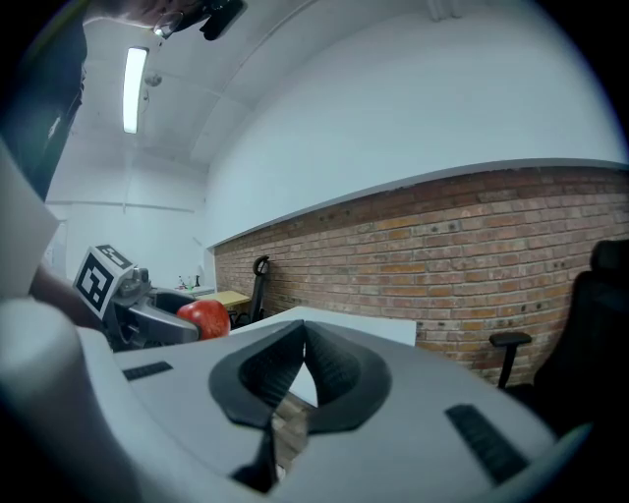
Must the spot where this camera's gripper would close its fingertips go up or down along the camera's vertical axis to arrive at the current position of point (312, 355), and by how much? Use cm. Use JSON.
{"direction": "down", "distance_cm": 2.2}

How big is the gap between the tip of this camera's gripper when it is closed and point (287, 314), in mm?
883

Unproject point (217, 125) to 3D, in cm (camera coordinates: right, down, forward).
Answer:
(-138.7, -185.8, 159.2)

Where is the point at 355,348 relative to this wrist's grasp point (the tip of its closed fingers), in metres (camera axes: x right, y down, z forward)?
(0.030, -0.002, -0.038)

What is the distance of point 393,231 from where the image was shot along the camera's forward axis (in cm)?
69.9

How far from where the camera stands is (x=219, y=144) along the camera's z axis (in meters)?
1.978

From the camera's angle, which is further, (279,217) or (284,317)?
(279,217)

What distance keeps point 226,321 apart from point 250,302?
4.757ft

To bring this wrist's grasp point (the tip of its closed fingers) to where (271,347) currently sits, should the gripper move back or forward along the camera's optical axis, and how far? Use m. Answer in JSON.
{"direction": "back", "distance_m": 0.037}

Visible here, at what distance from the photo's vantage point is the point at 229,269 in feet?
6.133

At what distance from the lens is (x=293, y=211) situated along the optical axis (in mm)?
935

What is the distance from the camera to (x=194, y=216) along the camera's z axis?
6.957ft

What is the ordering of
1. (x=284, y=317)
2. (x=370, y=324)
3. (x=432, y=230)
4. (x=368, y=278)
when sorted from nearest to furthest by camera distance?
(x=432, y=230), (x=370, y=324), (x=368, y=278), (x=284, y=317)

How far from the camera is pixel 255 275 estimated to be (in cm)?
145.7

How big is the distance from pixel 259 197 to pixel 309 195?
1.760ft

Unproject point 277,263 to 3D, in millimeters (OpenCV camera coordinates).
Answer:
(-287, 108, 1234)

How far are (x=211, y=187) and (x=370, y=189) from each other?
2535mm

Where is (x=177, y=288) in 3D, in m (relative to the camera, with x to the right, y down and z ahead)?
(-1.952, 0.543, 1.705)

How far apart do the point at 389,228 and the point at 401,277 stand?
0.256 metres

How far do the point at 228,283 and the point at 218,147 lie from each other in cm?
228.7

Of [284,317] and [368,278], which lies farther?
[284,317]

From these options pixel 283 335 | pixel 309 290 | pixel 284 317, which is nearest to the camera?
pixel 283 335

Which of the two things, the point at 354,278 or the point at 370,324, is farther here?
the point at 354,278

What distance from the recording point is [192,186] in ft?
6.926

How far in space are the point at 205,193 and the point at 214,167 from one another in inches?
19.79

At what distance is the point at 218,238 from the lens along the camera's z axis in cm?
176.4

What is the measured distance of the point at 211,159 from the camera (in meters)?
2.256
